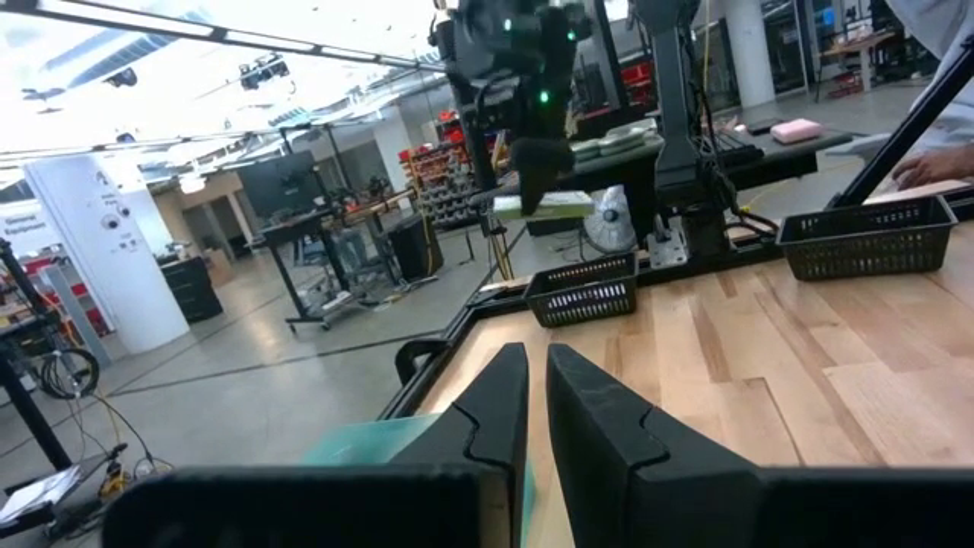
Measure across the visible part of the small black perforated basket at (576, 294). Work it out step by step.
Actual span ≈ 14.0 cm
Opposite edges: (526, 302), (635, 281)
Apparent span = √((635 - 526)² + (302 - 281)²) = 111 px
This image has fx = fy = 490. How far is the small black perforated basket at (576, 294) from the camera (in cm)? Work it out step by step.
Distance = focal length · actual span / apparent span = 490 · 14.0 / 111 = 61.8 cm
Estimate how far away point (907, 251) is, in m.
0.495
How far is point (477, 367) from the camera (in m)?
0.616
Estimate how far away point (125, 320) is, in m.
4.550
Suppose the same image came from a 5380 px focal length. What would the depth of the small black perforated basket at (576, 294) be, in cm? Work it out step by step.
Distance = focal length · actual span / apparent span = 5380 · 14.0 / 111 = 678.6 cm
